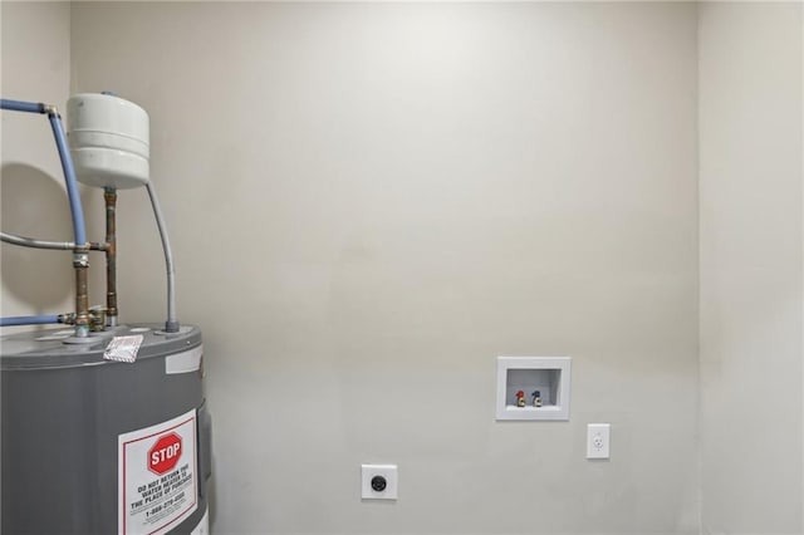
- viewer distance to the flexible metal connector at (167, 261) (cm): 116.4
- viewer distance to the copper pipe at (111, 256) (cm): 116.5
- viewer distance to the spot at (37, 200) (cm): 118.0
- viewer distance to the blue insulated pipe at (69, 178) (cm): 97.1
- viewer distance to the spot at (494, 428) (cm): 131.6
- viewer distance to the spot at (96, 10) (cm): 128.5
